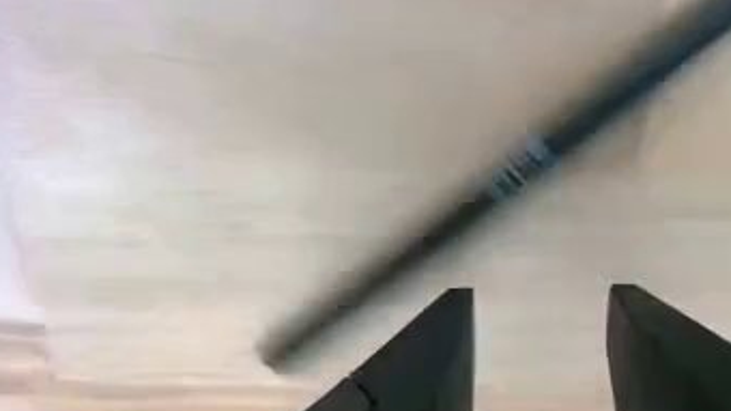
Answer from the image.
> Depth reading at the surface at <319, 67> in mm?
104 mm
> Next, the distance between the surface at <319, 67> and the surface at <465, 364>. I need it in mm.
48 mm
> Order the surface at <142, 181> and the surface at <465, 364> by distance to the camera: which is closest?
The surface at <465, 364>
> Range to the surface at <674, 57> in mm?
96 mm
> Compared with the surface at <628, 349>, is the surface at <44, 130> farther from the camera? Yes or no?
Yes
